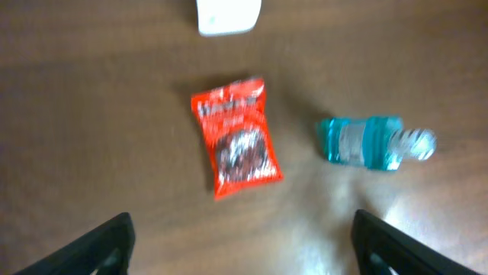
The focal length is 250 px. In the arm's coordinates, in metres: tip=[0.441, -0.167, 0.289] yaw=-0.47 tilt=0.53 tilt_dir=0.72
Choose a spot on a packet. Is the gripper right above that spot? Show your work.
Packet: at (227, 108)
Going straight down, the gripper lands at: (203, 166)
Gap right in the picture: about 0.032 m
Gap up in the picture: about 0.087 m
Picture right, in the arm's axes = (cos(yaw), sin(yaw)) = (cos(-0.47), sin(-0.47)) = (0.892, -0.453)
Picture up, in the arm's axes = (-sin(yaw), cos(yaw)) = (0.453, 0.892)
Move = gap right * picture right + gap up * picture up = 0.032 * (0.892, -0.453) + 0.087 * (0.453, 0.892) = (0.068, 0.063) m
New position = tip + move = (0.441, -0.167) + (0.068, 0.063) = (0.509, -0.104) m
Length of the move = sqrt(0.068^2 + 0.063^2) = 0.093 m
Lined up (within 0.02 m)? 0.093 >= 0.02, so no
